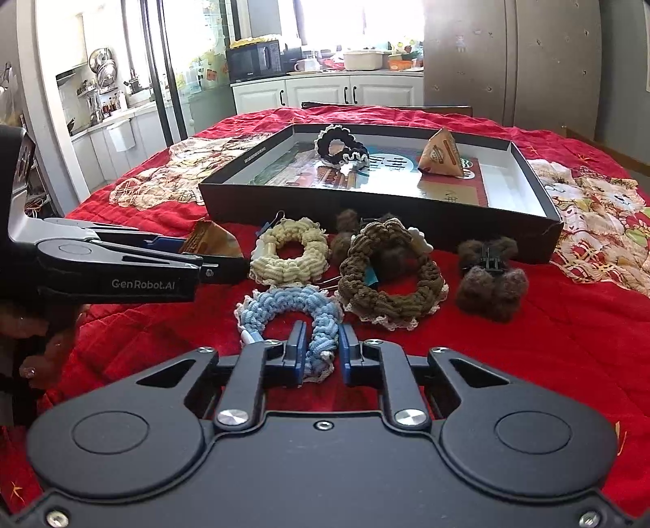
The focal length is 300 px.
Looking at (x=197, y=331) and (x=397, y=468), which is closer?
(x=397, y=468)

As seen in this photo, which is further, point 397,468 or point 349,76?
point 349,76

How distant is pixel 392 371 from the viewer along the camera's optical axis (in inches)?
2.96

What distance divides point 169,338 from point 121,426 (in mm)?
143

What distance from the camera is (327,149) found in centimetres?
36.1

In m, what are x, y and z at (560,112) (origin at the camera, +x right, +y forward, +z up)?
(1.112, 0.964, 0.669)

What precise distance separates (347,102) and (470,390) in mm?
1937

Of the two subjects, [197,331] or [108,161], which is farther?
[108,161]

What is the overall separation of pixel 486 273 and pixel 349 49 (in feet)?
7.231

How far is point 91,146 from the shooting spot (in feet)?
8.664

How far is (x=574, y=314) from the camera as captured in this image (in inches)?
5.92

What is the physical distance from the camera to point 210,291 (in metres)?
0.207

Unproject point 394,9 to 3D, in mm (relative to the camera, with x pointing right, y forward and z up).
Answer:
(505, 1563, 1727)

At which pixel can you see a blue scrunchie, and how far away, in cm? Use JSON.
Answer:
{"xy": [284, 313], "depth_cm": 16.3}

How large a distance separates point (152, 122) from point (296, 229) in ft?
8.622

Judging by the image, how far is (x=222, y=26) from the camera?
5.819 ft

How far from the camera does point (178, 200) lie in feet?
1.146

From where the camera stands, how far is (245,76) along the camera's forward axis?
187.5 cm
